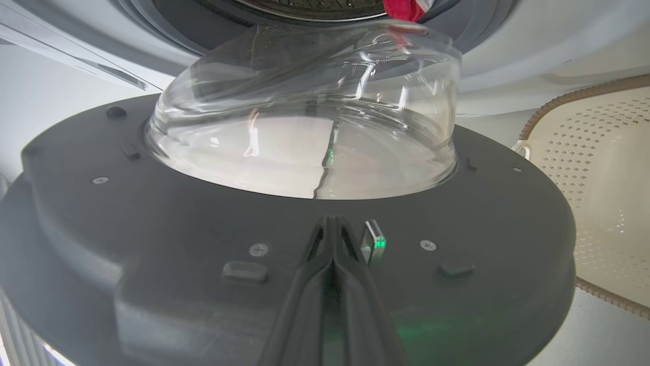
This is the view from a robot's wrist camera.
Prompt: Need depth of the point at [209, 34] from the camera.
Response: about 24.4cm

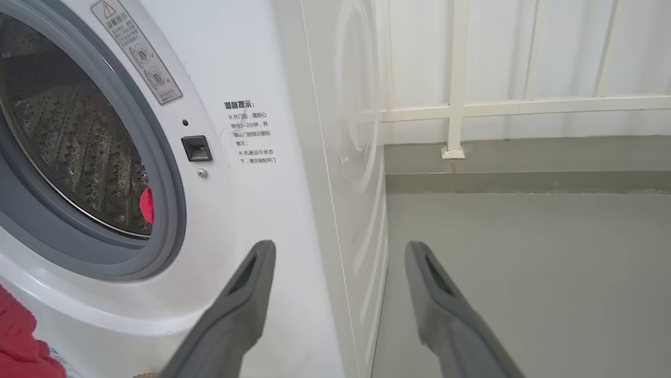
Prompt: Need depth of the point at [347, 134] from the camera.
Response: about 38.4cm

